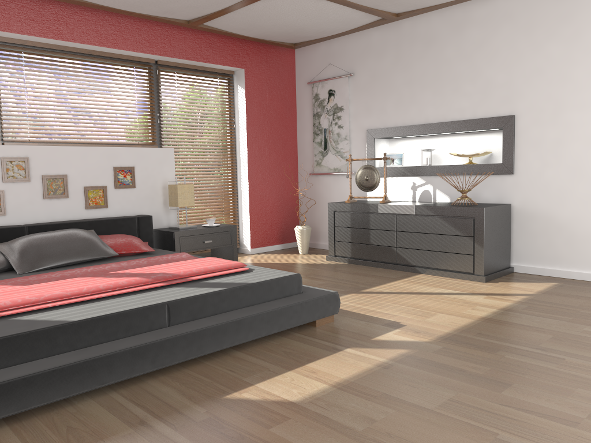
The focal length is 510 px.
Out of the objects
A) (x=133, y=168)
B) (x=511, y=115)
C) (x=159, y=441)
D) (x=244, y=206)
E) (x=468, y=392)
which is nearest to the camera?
(x=159, y=441)

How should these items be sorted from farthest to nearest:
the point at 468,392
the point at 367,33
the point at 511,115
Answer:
the point at 367,33, the point at 511,115, the point at 468,392

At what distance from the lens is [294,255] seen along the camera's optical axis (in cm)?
578

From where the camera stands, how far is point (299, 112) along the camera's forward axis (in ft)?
20.7

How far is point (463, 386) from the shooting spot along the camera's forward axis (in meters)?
2.17

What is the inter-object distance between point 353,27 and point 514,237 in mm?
2570

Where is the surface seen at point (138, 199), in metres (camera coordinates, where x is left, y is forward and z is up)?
(1.48, 4.82, 0.20)

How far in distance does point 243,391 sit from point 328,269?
9.03 ft

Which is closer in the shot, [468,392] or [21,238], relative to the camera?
[468,392]

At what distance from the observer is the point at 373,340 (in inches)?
110

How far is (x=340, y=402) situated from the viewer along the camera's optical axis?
2.05 meters

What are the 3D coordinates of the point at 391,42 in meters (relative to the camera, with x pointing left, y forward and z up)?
(-0.98, 5.26, 1.83)

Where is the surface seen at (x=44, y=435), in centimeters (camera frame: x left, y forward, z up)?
(91, 185, -77)

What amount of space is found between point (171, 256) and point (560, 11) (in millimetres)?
3598

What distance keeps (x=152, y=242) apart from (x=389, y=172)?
2.51m

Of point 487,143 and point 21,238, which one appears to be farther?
point 487,143

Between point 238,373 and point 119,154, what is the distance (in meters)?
2.97

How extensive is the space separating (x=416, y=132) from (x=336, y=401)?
3.60 meters

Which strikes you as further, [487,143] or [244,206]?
[244,206]

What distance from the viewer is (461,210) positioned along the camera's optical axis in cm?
424

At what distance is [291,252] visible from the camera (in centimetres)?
595

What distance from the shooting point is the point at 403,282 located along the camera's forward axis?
420 cm

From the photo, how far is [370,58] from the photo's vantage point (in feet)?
17.9
